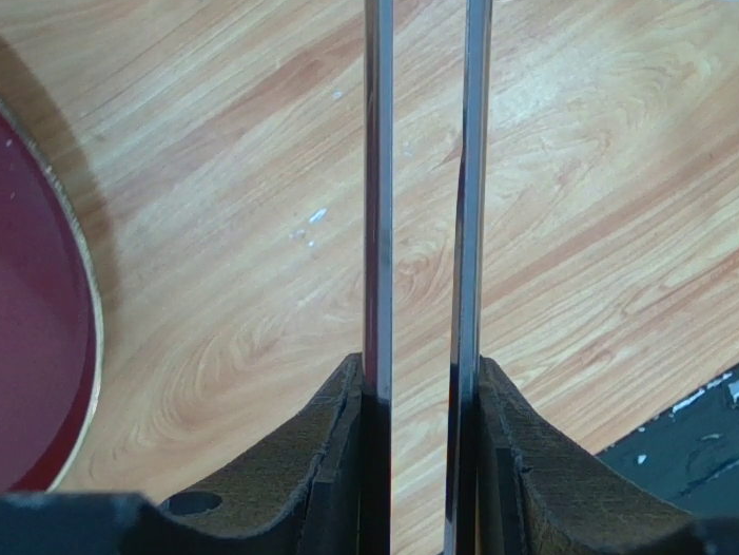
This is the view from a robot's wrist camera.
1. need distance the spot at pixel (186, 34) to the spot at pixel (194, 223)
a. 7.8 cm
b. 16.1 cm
a. 7.8 cm
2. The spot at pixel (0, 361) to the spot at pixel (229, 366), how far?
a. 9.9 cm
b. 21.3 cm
a. 9.9 cm
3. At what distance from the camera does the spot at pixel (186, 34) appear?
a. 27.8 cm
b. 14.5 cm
a. 27.8 cm
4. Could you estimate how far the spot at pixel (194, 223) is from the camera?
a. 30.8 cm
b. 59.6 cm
a. 30.8 cm
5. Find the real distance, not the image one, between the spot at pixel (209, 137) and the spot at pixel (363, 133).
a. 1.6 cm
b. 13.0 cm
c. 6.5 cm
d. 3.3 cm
c. 6.5 cm
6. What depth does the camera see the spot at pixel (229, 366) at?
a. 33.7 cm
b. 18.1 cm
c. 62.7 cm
a. 33.7 cm
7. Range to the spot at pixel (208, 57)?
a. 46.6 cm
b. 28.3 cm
b. 28.3 cm
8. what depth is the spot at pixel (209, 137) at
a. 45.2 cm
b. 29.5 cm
b. 29.5 cm
